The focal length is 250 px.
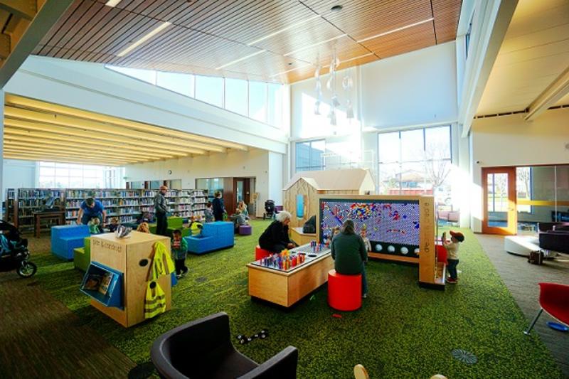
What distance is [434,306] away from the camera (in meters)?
3.48

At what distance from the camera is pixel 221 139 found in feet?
37.6

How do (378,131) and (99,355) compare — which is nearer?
(99,355)

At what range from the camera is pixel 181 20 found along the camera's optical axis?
5125 millimetres

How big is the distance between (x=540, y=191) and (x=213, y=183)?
15.9m

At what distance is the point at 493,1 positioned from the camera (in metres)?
3.43

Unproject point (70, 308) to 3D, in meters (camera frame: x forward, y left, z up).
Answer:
(3.46, 2.93, -1.64)

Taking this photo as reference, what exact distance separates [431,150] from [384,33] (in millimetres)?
5956

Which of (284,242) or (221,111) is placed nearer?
(284,242)

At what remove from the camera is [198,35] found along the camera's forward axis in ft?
19.7

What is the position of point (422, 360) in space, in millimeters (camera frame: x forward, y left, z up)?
(2383, -1307, -1613)

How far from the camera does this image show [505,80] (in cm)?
593

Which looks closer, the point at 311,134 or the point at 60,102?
the point at 60,102

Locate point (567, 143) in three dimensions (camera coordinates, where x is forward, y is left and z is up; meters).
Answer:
(7.96, -8.95, 1.44)

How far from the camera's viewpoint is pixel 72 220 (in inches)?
361

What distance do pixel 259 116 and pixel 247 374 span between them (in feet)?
46.4

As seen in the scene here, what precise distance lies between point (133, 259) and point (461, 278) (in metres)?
5.30

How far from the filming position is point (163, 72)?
907 centimetres

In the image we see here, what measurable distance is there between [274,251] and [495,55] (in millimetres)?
4999

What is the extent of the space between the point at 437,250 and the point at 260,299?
3722mm

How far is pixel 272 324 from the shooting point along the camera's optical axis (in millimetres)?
3014

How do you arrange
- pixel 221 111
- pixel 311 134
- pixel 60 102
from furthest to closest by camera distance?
pixel 311 134 > pixel 221 111 > pixel 60 102

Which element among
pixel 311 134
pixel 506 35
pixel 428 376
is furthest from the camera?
pixel 311 134
